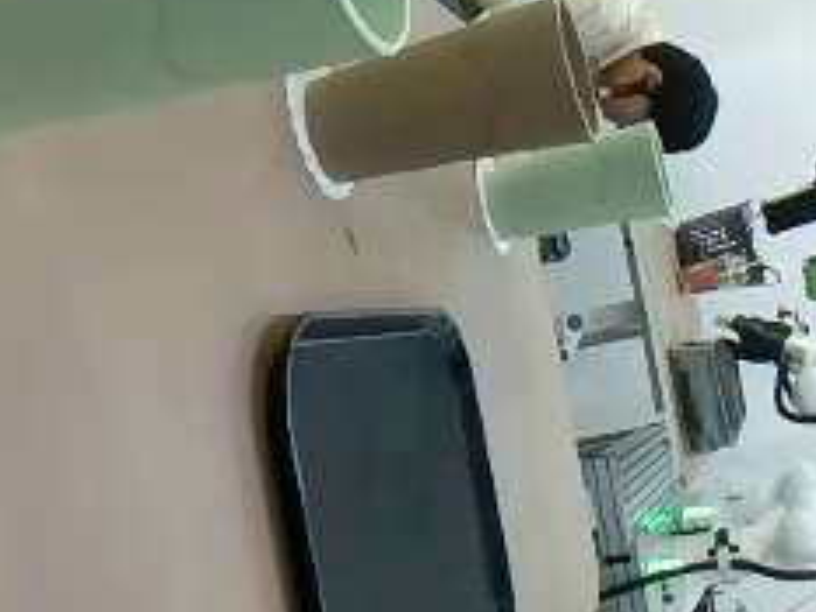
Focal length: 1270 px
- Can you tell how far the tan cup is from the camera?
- about 68.2 cm
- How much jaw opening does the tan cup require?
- about 6.7 cm
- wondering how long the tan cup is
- about 16.2 cm
